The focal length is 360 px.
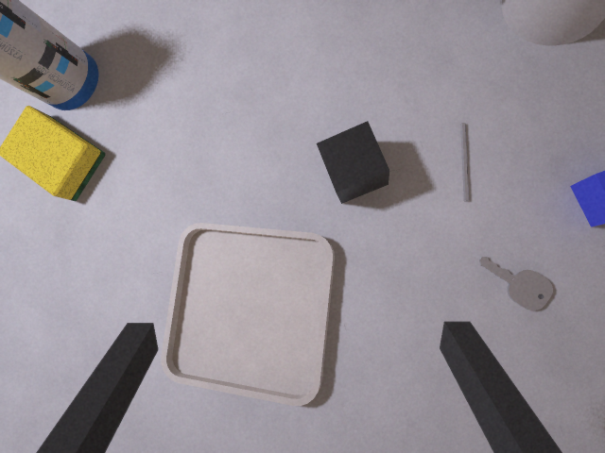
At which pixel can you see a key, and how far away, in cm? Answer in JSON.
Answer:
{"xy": [523, 285], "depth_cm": 27.8}

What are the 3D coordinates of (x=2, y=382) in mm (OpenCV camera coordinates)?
(-301, 157, 365)

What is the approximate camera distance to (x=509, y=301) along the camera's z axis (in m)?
0.282

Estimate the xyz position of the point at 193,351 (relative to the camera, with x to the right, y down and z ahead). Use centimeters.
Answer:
(-9.8, 11.2, 32.5)

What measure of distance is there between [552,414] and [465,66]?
283mm

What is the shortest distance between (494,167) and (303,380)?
9.28 inches

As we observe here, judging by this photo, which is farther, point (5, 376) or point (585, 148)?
point (5, 376)

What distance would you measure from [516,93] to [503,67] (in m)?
0.026

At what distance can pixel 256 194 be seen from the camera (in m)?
0.337

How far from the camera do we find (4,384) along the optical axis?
364 mm

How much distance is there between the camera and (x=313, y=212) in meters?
0.324

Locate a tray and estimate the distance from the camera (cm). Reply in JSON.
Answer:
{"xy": [250, 311], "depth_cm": 32.0}

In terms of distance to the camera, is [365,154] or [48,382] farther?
[48,382]

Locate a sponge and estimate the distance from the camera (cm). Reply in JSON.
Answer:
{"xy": [51, 154], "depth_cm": 35.7}

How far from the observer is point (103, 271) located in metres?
0.359

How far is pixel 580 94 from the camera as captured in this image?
292 mm

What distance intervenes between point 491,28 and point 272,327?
1.049 ft

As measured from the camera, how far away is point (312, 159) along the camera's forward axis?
1.085ft

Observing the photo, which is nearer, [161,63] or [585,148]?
[585,148]

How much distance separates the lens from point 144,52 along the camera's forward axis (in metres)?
0.385

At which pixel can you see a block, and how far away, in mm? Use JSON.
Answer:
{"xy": [354, 162], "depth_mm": 278}
